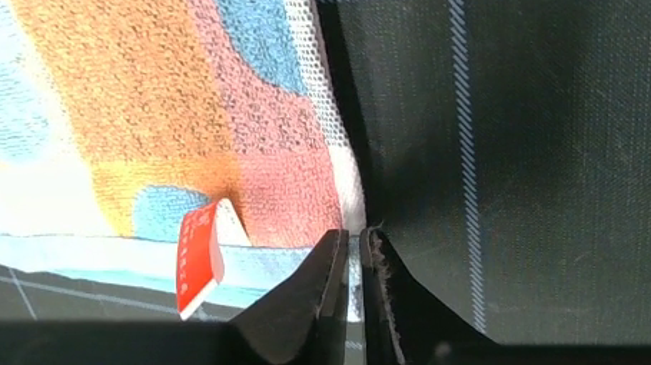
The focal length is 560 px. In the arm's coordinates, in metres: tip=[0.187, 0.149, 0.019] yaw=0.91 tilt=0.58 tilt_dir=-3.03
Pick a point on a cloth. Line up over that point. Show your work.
Cloth: at (113, 67)
Spot straight below the gripper: (354, 242)
Error right in the image ≈ -0.074 m
Error up in the image ≈ 0.040 m
Image right, in the arm's axes = (cos(yaw), sin(yaw)) = (cos(0.91), sin(0.91)) = (0.614, 0.790)
Image up, in the arm's axes = (-sin(yaw), cos(yaw)) = (-0.790, 0.614)
Move = error right × image right + error up × image up = -0.074 × (0.614, 0.790) + 0.040 × (-0.790, 0.614) = (-0.077, -0.034) m
Goal = tip + move = (0.187, 0.149) + (-0.077, -0.034) = (0.110, 0.115) m
Length of the move = √((-0.077)² + (-0.034)²) = 0.084 m
Already lined up (within 0.02 m)? 0.084 ≥ 0.02, so no
